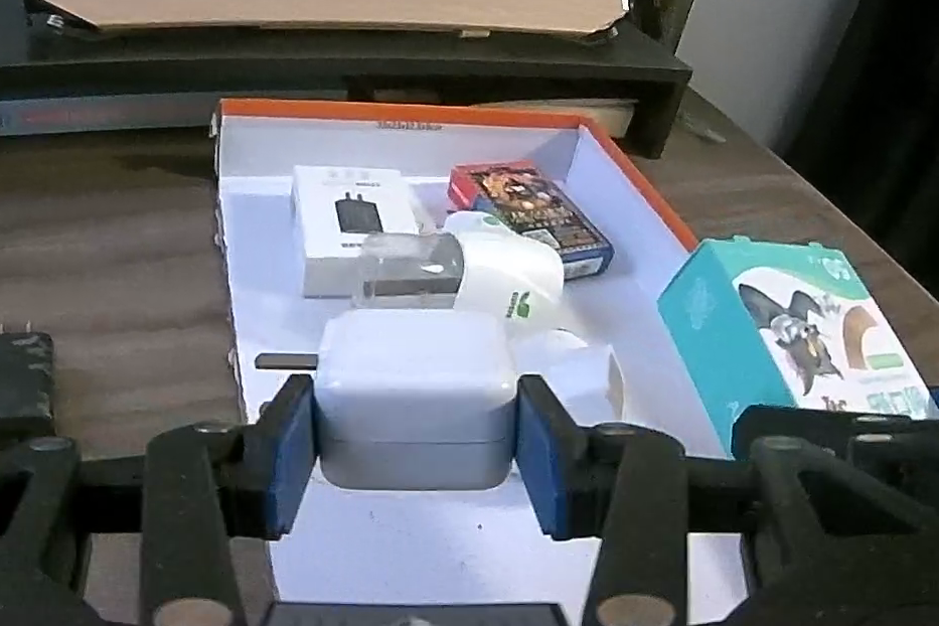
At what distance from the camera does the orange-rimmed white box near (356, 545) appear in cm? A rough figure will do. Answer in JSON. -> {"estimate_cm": 25}
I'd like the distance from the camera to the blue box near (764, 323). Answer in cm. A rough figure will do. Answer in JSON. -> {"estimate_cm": 18}
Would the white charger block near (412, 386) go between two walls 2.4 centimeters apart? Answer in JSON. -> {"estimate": false}
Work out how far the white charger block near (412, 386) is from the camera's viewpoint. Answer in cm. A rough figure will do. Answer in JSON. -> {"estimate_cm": 14}
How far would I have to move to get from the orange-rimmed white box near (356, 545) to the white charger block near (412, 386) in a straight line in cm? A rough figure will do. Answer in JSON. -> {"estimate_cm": 14}
